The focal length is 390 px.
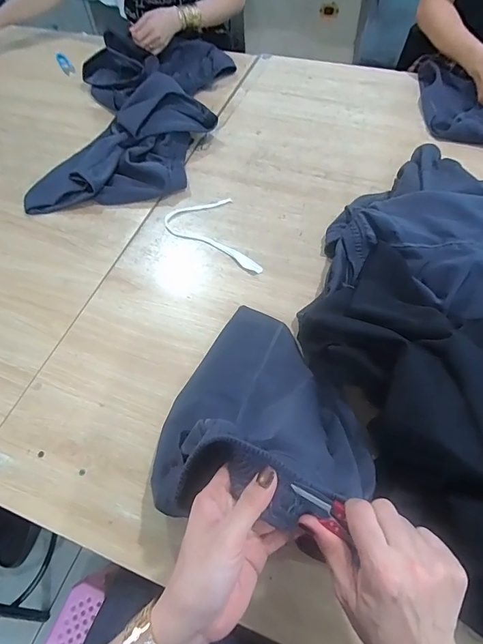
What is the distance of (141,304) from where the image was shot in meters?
0.648

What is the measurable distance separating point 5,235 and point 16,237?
0.082 ft

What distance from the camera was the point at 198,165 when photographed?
828mm

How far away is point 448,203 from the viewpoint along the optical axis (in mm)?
581

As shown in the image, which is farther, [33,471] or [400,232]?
[400,232]

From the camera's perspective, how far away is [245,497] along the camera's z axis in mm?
288

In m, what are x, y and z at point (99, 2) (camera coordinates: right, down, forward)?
(-0.620, -1.399, 1.695)

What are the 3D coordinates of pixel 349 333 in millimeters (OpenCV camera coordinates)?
(130, 14, 465)

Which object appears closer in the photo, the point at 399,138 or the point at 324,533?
the point at 324,533

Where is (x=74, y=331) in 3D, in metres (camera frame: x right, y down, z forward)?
(-0.273, 0.016, 0.630)

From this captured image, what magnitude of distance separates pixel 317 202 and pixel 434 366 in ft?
1.430

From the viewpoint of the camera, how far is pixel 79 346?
24.26 inches

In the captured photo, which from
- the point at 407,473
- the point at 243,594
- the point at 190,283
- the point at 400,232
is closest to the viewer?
the point at 243,594

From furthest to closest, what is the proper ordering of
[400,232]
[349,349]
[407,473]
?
[400,232], [349,349], [407,473]

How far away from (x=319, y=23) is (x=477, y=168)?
141.2 centimetres

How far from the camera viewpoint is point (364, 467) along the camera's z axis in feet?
1.395

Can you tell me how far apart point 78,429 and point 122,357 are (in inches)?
4.72

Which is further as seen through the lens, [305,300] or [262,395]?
[305,300]

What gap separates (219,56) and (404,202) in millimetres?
713

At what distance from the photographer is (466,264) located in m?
0.503

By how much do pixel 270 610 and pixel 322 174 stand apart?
73.5cm

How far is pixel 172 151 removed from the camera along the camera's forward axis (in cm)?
83.0

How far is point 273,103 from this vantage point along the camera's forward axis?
917 mm
